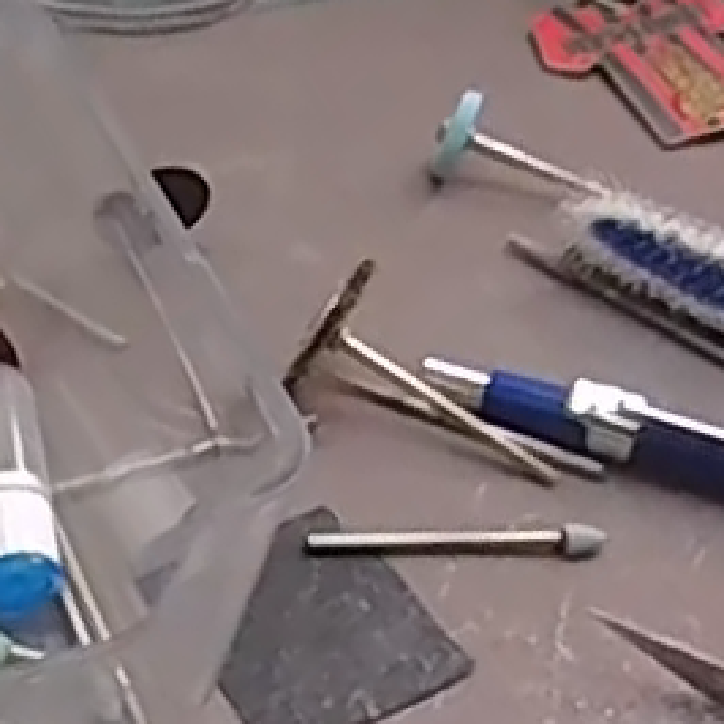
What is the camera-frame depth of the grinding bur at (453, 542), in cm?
22.1
